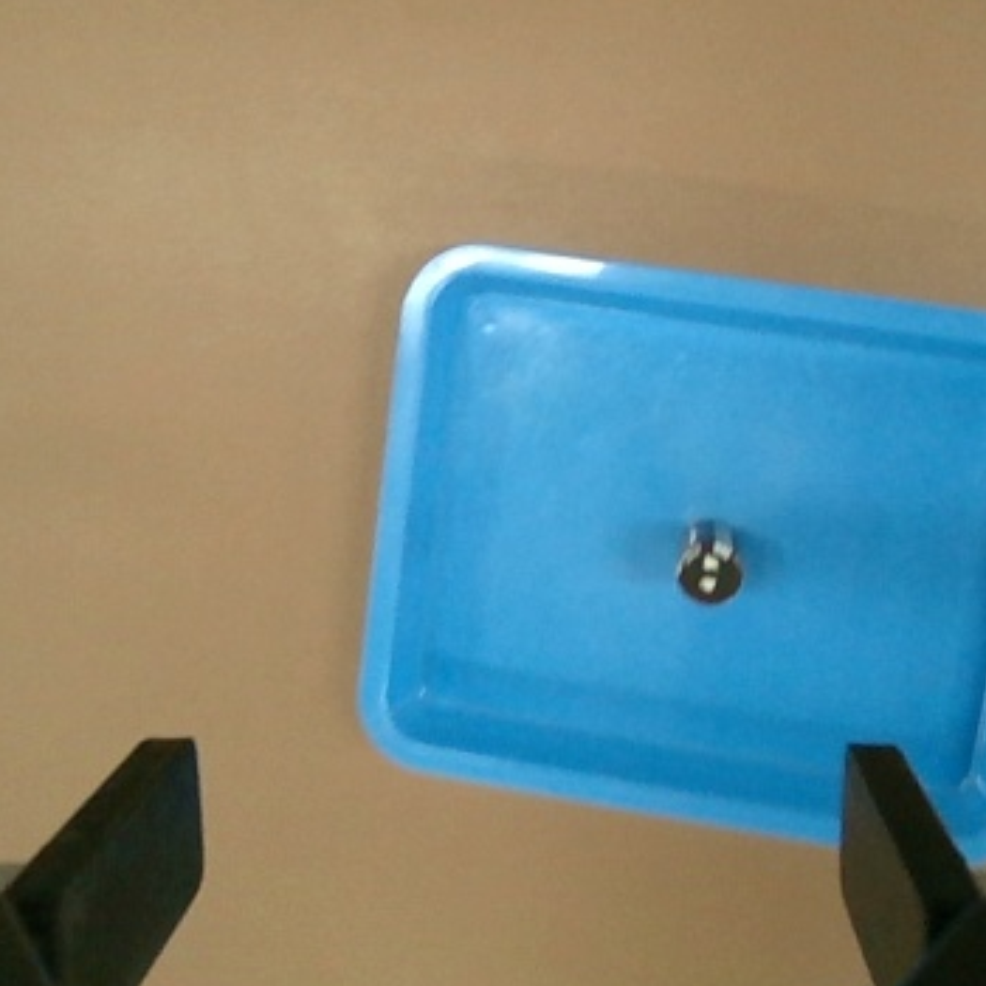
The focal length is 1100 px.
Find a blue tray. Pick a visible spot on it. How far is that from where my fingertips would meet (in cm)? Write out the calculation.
Where the fingertips would meet: at (520, 805), depth: about 16.4 cm
Blue tray: at (897, 457), depth: about 53.7 cm
Forward = object depth - fingertip depth = 53.7 - 16.4 = 37.3 cm
Right of the fingertips: about 16.2 cm
Down from the fingertips: about -3.0 cm
Distance = sqrt(forward^2 + right^2 + down^2) = sqrt(37.3^2 + 16.2^2 + (-3.0)^2) = 40.8 cm
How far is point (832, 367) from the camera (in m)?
0.536
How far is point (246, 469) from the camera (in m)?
0.568
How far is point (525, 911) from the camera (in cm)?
57.9
